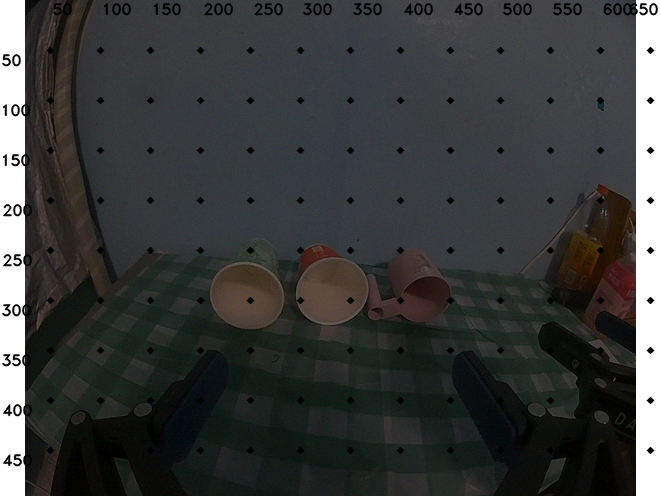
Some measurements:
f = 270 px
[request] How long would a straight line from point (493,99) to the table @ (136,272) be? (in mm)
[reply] They're about 674 millimeters apart.
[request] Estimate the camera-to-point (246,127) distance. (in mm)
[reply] About 378 millimeters.
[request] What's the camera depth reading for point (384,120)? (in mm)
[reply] The camera is 377 millimeters from point (384,120).
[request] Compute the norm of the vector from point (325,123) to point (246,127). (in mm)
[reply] That's roughly 121 millimeters.
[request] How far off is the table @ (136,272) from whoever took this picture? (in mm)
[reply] 380 millimeters, roughly.
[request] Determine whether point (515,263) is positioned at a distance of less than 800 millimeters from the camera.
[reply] yes
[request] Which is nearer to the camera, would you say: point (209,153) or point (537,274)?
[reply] It's point (209,153).
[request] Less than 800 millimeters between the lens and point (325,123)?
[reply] yes
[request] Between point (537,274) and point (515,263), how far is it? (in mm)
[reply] 86 millimeters or so.
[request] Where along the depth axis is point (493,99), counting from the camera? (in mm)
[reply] The depth is 348 millimeters.
